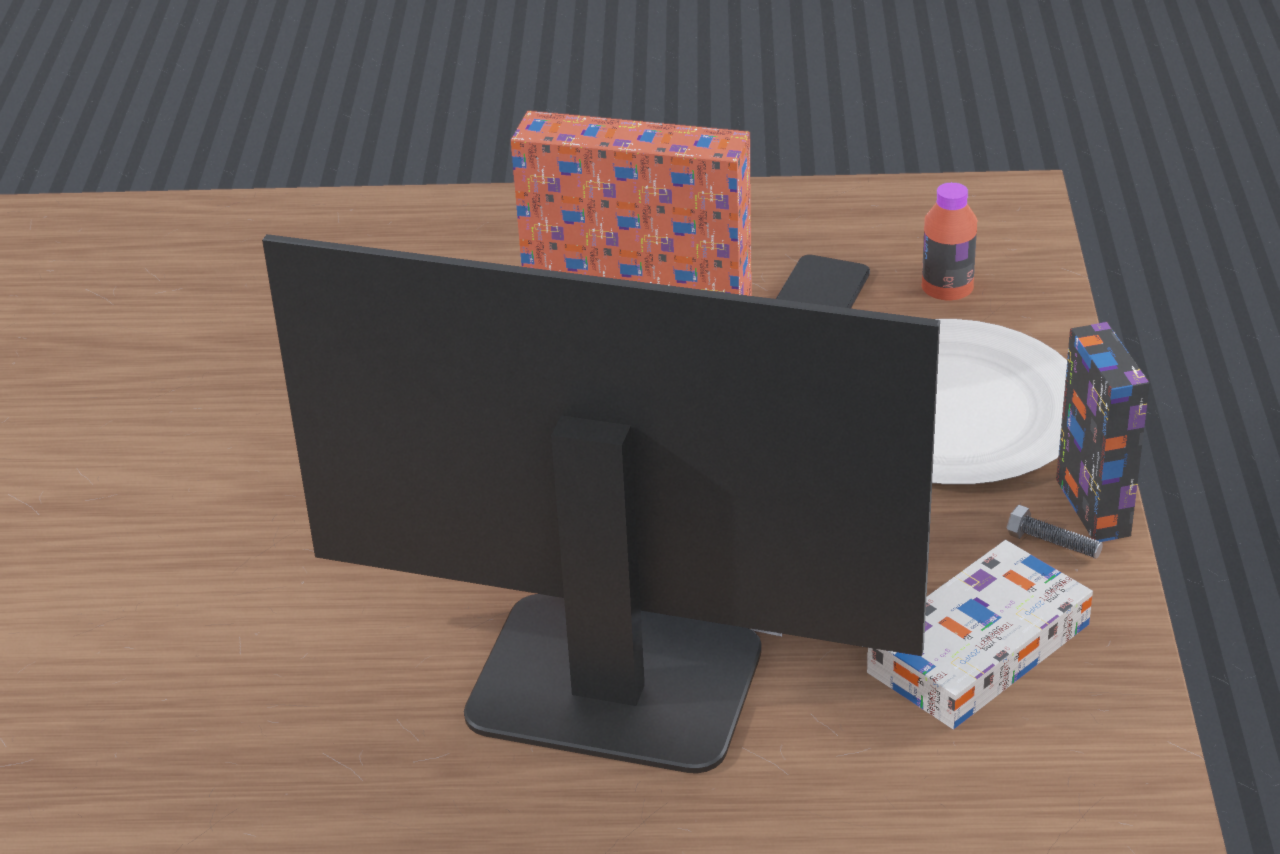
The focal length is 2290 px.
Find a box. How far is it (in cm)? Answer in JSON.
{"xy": [985, 633], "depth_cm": 186.9}
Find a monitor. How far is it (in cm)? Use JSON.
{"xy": [613, 477], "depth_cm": 171.7}
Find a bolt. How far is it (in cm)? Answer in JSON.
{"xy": [1050, 533], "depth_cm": 199.9}
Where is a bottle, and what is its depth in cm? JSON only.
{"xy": [949, 245], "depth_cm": 227.6}
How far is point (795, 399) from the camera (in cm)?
165.8
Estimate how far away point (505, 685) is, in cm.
188.6
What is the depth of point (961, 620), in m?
1.883
